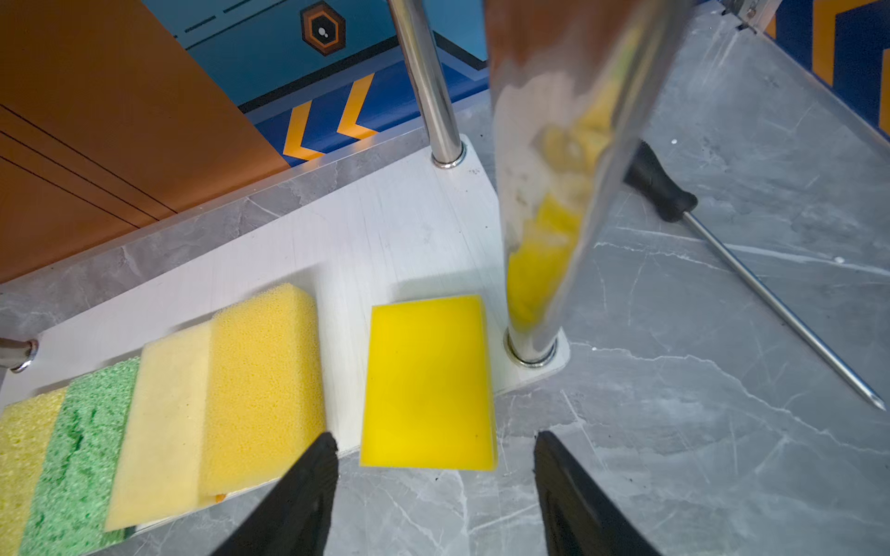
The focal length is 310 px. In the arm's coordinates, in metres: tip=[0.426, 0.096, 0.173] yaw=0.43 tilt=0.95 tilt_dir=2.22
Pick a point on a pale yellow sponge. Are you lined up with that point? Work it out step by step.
Pale yellow sponge: at (264, 423)
Where the gripper would land if it went straight down: (472, 440)
Offset right in the picture ~ -0.125 m
Offset up in the picture ~ 0.008 m
Picture right, in the arm's axes = (cos(yaw), sin(yaw)) = (cos(0.43), sin(0.43)) = (0.909, 0.417)
Picture up, in the arm's axes = (-sin(yaw), cos(yaw)) = (-0.417, 0.909)
Move = offset right * picture right + offset up * picture up = -0.125 * (0.909, 0.417) + 0.008 * (-0.417, 0.909) = (-0.117, -0.045) m
Goal = tip + move = (0.426, 0.096) + (-0.117, -0.045) = (0.309, 0.051) m
Length of the move = sqrt((-0.117)**2 + (-0.045)**2) = 0.125 m
Lined up (within 0.02 m)? 0.125 >= 0.02, so no
